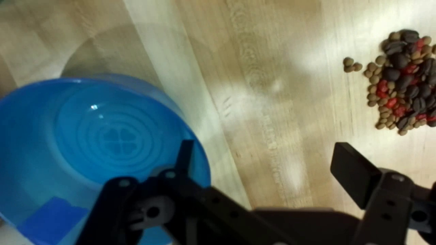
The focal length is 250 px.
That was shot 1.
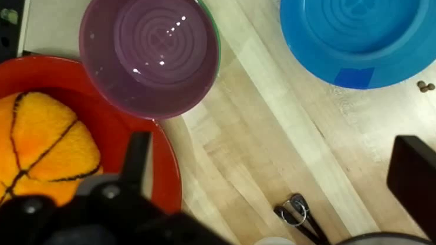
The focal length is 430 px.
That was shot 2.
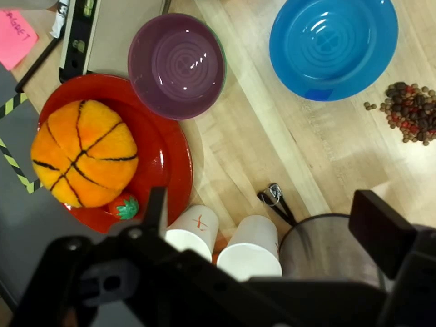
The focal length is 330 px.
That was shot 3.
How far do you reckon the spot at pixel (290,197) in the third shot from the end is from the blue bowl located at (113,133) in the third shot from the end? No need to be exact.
Around 6 inches.
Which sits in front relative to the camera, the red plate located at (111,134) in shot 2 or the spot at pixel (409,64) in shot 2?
The spot at pixel (409,64) in shot 2, it seems.
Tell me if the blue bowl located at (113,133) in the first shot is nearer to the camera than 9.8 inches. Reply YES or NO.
YES
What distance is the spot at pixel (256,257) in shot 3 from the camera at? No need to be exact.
It's 16 inches away.
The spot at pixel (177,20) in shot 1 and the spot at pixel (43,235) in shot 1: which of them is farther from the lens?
The spot at pixel (43,235) in shot 1 is further.
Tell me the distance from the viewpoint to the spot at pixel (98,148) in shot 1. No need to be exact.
7 inches or so.
